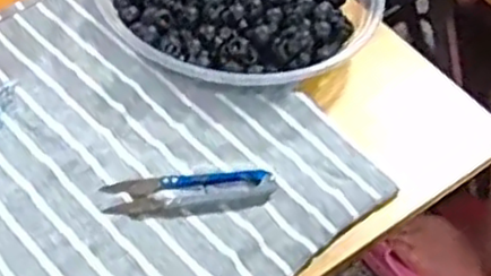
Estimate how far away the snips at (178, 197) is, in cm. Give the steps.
Edge pixels: (102, 207), (275, 189)
Real size ≈ 10.4 cm
Apparent size = √((275 - 102)² + (207 - 189)²) = 174 px
Focal length ≈ 770 px
Depth = focal length · real size / apparent size = 770 · 10.4 / 174 = 46.0 cm
